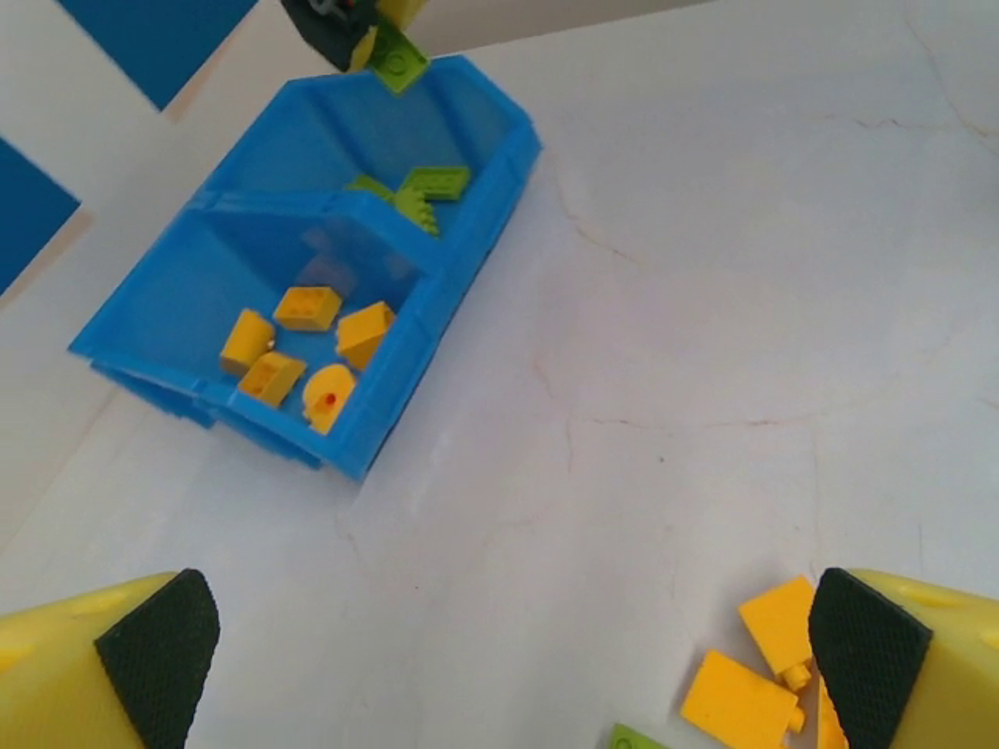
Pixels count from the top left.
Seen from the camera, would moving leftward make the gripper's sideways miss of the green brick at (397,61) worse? No
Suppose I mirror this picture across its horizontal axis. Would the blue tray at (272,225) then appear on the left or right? Left
